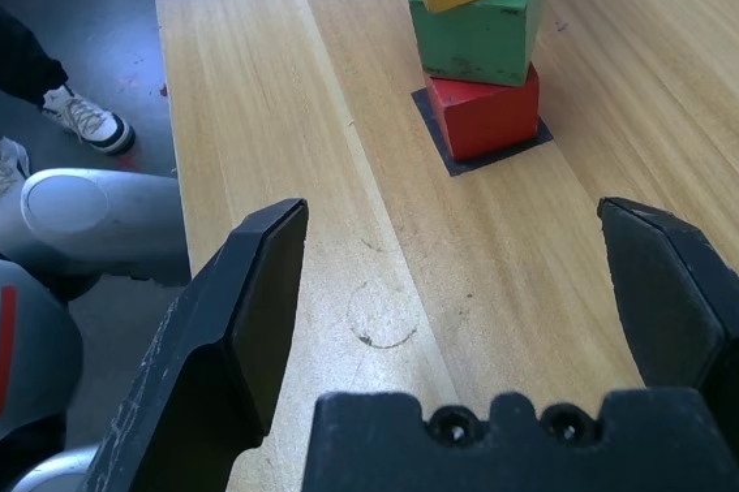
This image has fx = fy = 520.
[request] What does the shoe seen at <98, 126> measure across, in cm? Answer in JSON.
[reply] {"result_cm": 9.7}
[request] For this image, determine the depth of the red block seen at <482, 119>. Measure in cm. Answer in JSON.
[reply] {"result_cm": 21.5}
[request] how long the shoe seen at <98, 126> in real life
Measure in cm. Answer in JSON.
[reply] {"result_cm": 26.0}
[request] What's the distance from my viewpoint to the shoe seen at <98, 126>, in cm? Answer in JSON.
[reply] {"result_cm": 135.4}
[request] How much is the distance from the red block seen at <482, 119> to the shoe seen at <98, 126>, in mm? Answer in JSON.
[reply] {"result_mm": 1423}
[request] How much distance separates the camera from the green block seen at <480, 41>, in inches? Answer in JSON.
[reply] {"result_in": 7.3}
